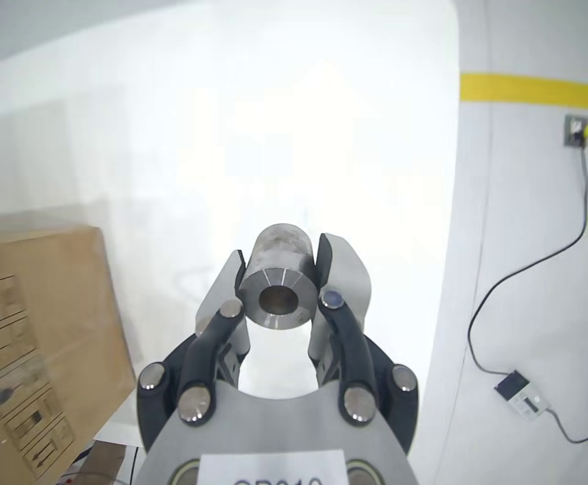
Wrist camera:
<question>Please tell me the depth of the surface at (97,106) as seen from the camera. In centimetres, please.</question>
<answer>Maybe 23.7 centimetres.</answer>
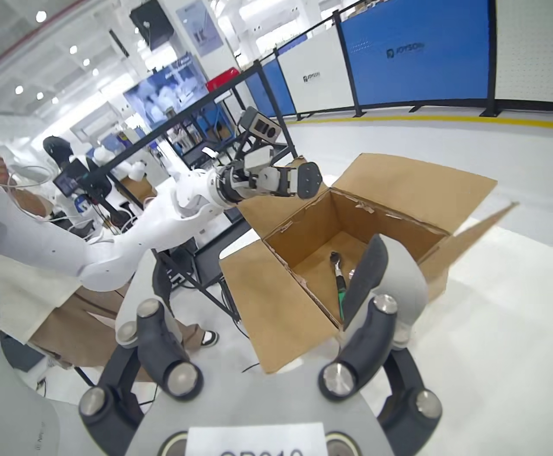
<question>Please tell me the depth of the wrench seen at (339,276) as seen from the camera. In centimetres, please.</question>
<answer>Maybe 50.0 centimetres.</answer>
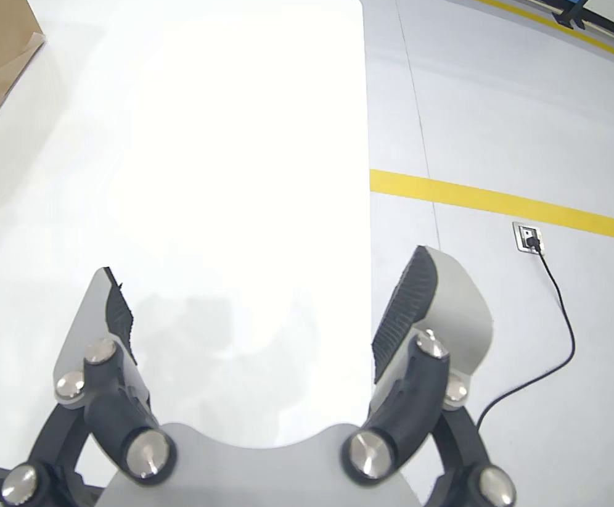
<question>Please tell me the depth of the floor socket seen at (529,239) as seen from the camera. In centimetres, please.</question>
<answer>Maybe 111.5 centimetres.</answer>
